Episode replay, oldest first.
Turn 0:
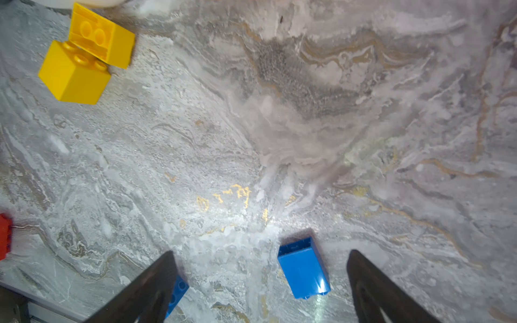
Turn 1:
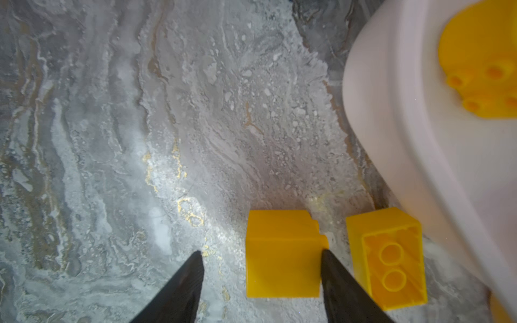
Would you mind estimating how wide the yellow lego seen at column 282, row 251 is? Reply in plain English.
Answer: 3.8 cm or so.
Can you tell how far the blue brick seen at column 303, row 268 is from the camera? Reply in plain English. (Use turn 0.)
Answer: It's about 15.1 cm away.
